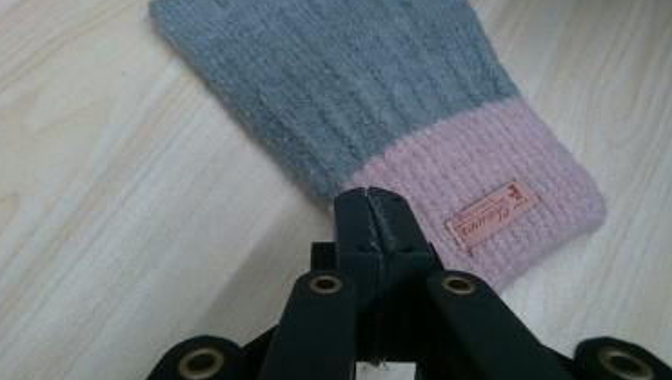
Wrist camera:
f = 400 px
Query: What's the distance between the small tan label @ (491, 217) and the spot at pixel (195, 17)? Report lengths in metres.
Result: about 0.129m
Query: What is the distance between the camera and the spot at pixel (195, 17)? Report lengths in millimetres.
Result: about 148mm
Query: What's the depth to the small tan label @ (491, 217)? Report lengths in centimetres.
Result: about 13.2cm
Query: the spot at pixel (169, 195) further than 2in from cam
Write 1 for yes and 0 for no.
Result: 1
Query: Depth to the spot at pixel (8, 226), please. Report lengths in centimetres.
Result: about 11.9cm
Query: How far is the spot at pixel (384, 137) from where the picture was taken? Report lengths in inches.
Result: about 5.4in
